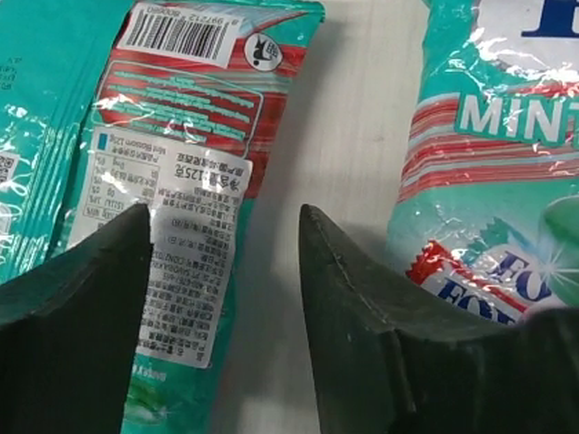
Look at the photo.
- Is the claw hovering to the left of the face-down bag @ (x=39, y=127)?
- no
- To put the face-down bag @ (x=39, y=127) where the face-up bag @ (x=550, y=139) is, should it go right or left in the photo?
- right
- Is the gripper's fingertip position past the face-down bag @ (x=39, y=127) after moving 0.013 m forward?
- no
